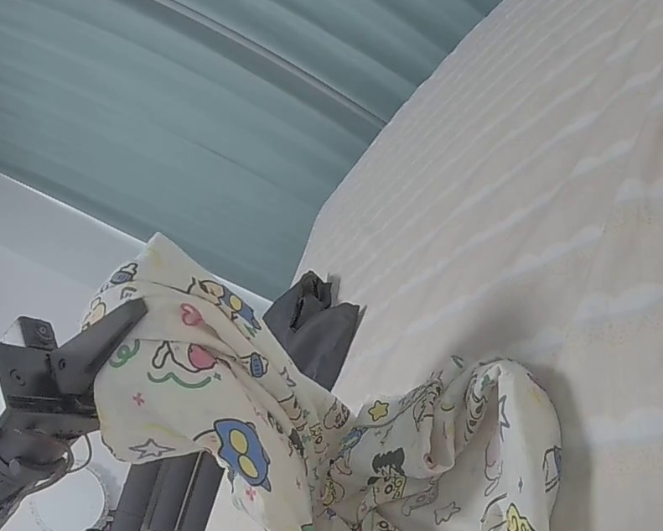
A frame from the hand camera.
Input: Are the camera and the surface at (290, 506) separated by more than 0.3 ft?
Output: Yes.
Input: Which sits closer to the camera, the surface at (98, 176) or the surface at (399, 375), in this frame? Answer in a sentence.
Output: That's the surface at (399, 375).
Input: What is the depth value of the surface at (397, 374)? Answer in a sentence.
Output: It's roughly 1.5 ft from the lens.
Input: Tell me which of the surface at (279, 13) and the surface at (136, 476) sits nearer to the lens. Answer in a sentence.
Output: The nearer one is the surface at (279, 13).
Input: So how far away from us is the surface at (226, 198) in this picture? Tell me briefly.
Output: 7.9 ft.
